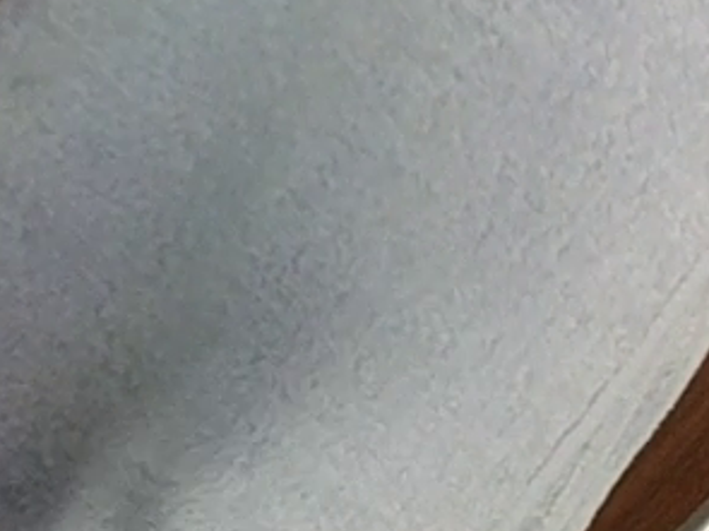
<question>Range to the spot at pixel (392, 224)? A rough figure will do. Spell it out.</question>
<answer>one hundred fifty-nine millimetres</answer>
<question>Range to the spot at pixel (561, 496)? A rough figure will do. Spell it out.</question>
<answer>one hundred eighty-one millimetres</answer>
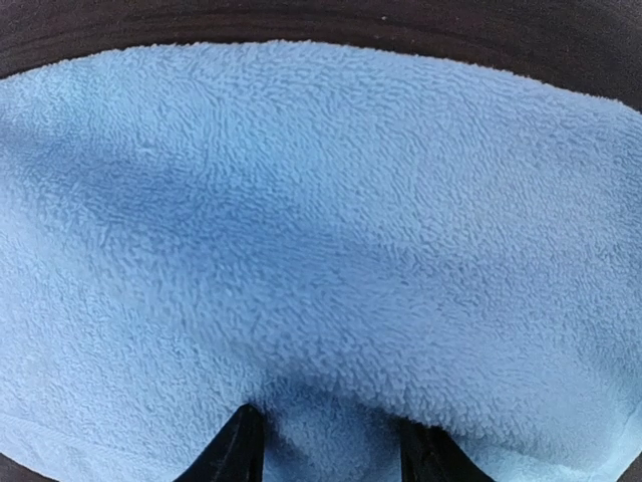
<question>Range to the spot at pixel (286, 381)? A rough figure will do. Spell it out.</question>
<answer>eighty-eight millimetres</answer>
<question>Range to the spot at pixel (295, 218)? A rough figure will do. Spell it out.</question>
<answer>eighty-seven millimetres</answer>
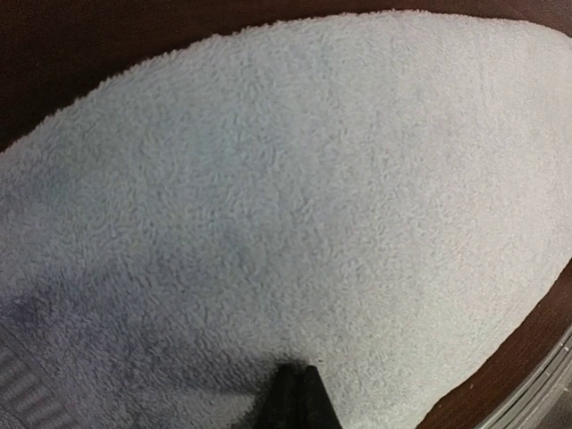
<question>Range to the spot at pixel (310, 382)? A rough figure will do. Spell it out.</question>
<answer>seventy-nine millimetres</answer>
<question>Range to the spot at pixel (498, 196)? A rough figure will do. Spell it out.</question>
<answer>one hundred eight millimetres</answer>
